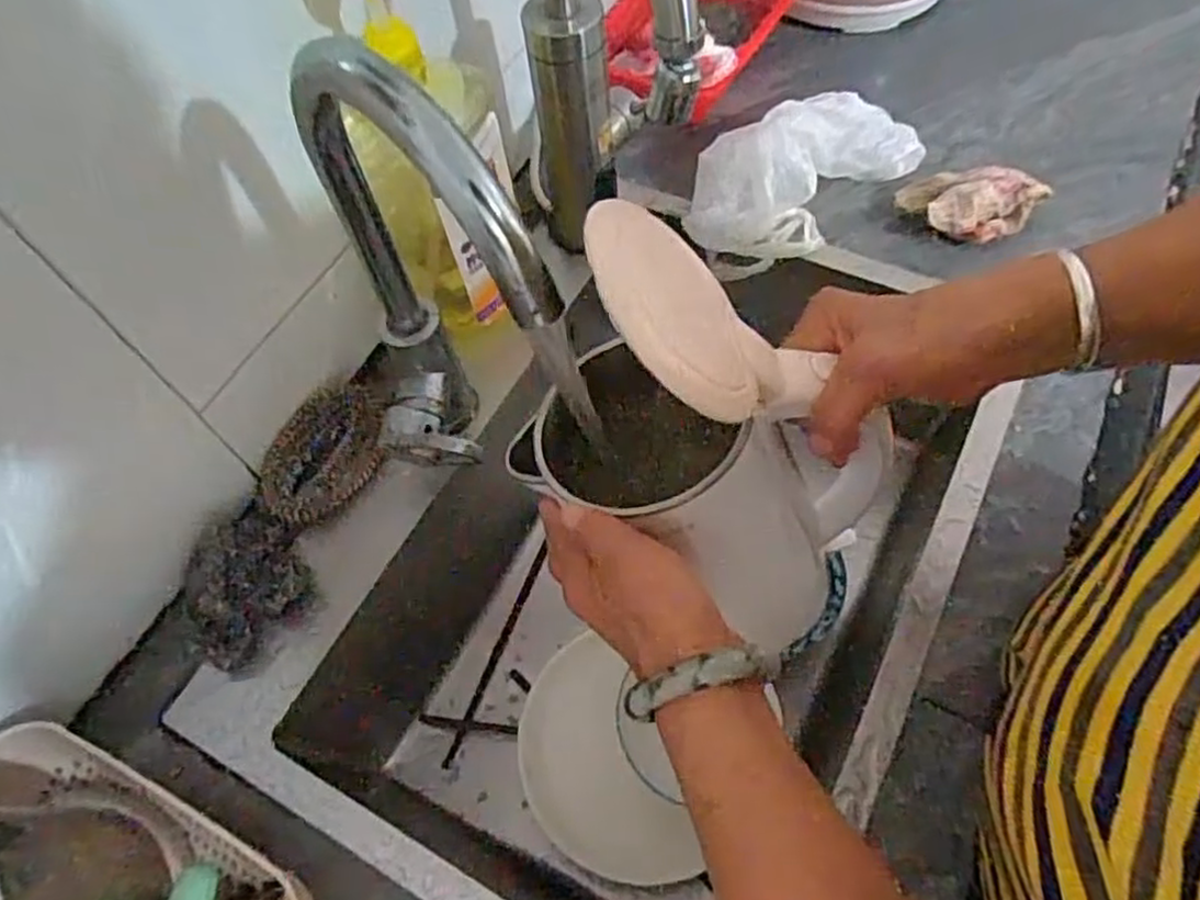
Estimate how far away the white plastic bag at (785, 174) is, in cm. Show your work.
Edge pixels: (701, 246), (877, 105)
Physical size ≈ 19.6 cm
Size in pixels = √((877 - 701)² + (246 - 105)²) = 226 px
Focal length ≈ 780 px
Depth = focal length × physical size / size in pixels = 780 × 19.6 / 226 = 67.6 cm
